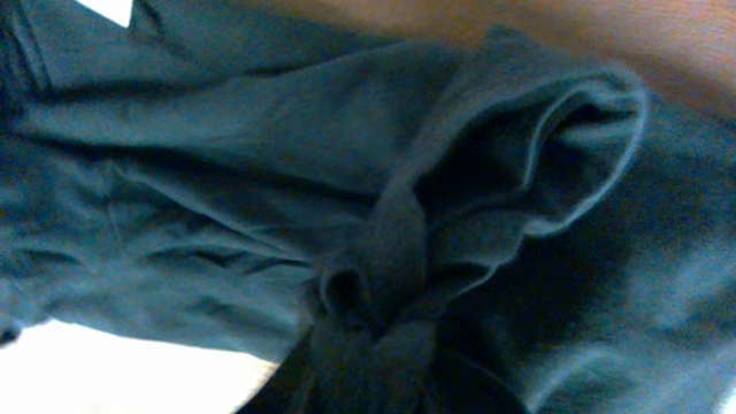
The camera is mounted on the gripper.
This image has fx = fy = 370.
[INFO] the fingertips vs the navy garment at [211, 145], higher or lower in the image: lower
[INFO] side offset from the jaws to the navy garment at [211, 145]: 2.8 inches to the left
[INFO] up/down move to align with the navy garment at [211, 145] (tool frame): 1.0 inches up
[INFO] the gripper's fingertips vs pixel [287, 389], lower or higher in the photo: higher
